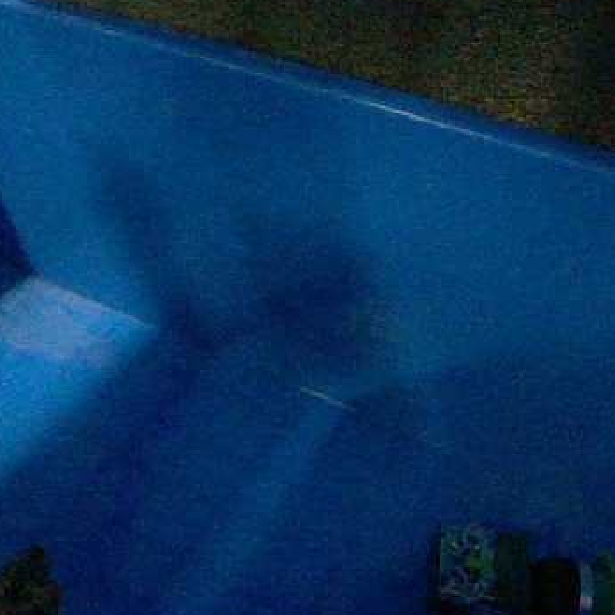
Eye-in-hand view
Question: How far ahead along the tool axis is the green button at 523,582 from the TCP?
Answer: 14.0 centimetres.

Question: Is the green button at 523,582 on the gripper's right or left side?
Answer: Right.

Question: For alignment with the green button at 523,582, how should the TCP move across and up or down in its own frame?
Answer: 8.9 centimetres to the right, 13.4 centimetres down.

